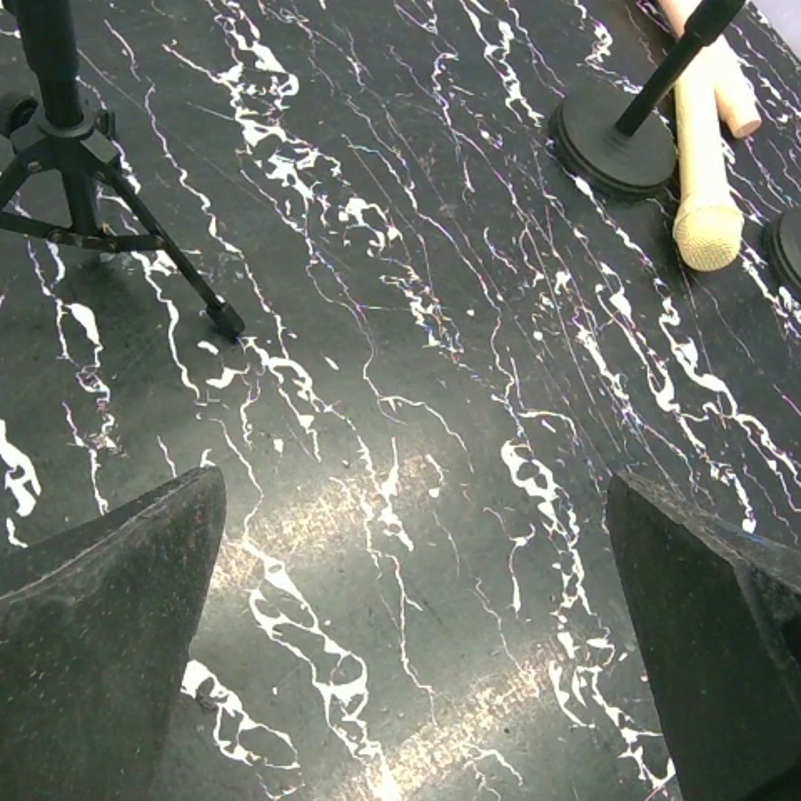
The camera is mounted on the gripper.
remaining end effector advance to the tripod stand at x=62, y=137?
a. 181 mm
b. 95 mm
a
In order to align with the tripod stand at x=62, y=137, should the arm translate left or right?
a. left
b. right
a
